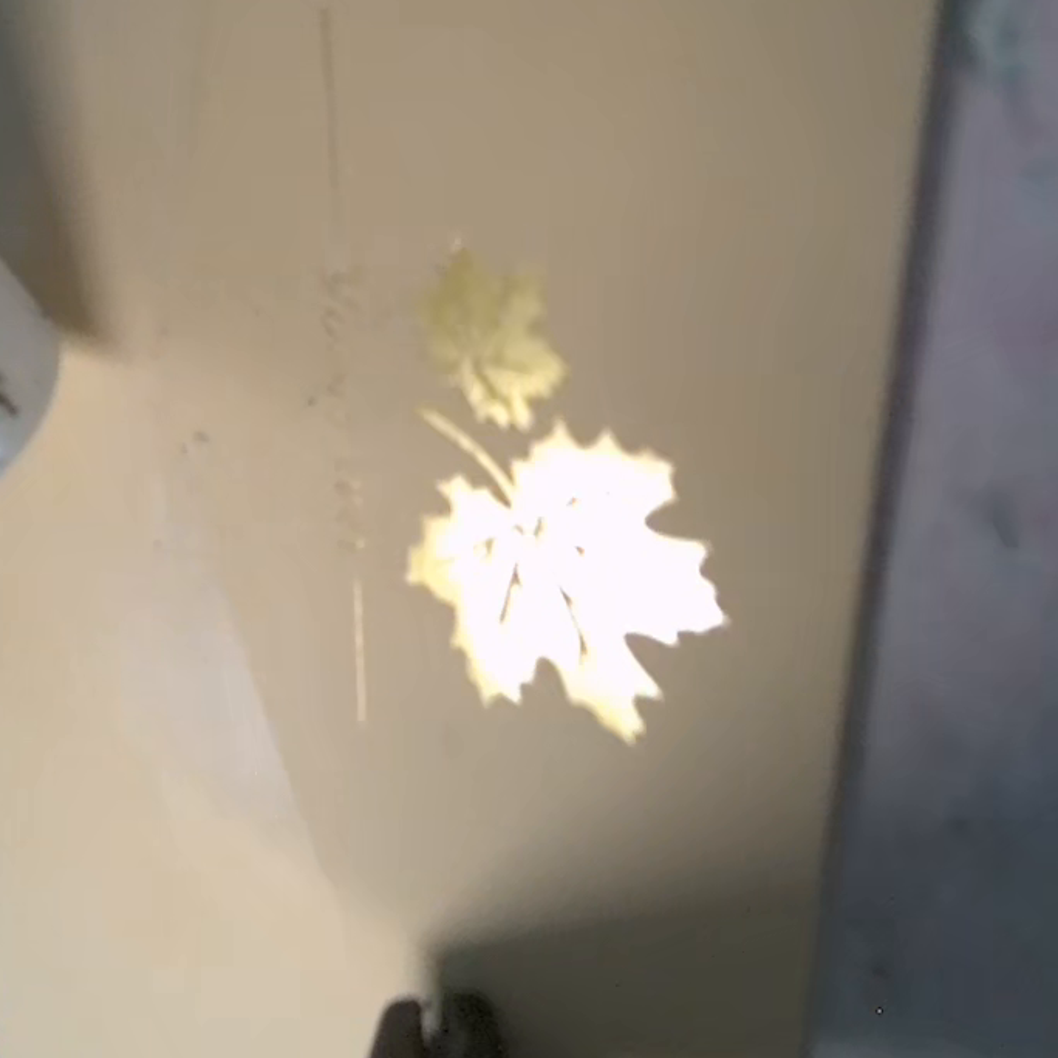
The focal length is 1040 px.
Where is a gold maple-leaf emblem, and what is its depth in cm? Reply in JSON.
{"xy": [497, 356], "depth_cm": 7.2}
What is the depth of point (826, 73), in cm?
5.5
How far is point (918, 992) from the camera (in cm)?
7.0
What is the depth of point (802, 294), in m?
0.060
